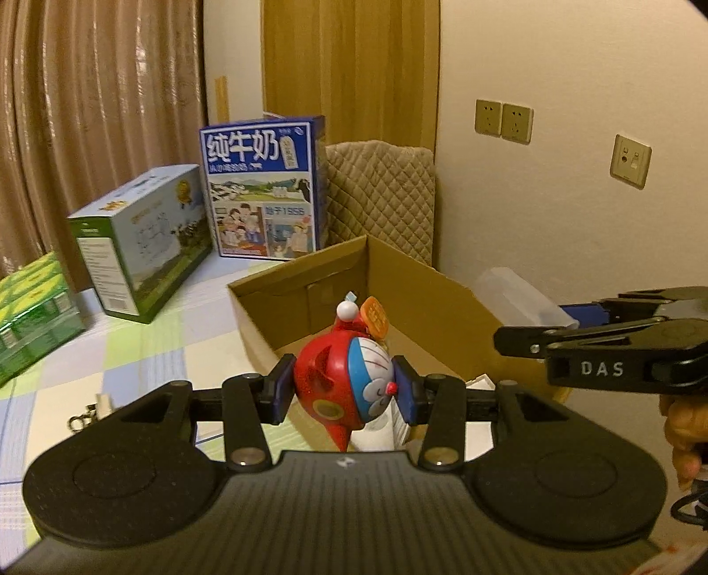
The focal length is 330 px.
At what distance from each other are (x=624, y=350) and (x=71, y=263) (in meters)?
1.666

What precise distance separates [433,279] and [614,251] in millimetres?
490

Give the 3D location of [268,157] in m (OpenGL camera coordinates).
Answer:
(-0.136, 0.221, -0.546)

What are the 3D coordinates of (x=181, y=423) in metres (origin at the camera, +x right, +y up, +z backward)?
(-0.041, -0.035, -0.069)

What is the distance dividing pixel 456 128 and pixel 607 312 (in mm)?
788

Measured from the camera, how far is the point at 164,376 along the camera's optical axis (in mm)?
407

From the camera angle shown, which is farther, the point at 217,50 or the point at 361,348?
the point at 217,50

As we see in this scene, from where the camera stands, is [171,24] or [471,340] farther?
[171,24]

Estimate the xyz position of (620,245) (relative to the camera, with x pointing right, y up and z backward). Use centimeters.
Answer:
(57.7, 7.6, -51.2)

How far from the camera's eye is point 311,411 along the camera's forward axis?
0.419 ft

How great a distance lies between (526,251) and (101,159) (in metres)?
1.578

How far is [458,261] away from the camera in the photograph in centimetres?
96.8

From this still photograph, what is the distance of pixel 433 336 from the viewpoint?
42.8 centimetres

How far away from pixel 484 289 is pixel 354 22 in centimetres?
71.1

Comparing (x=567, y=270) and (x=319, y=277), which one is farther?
(x=567, y=270)

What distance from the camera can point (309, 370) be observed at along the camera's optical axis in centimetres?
12.3

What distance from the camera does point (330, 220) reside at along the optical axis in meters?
0.745

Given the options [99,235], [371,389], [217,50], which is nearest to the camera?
[371,389]

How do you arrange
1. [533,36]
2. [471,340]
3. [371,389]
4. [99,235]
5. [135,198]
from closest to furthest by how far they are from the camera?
1. [371,389]
2. [471,340]
3. [99,235]
4. [135,198]
5. [533,36]

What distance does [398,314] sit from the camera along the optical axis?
0.475 metres

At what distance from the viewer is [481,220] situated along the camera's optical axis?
2.775ft

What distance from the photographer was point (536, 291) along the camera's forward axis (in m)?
0.202

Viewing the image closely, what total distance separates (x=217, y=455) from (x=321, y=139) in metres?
0.524
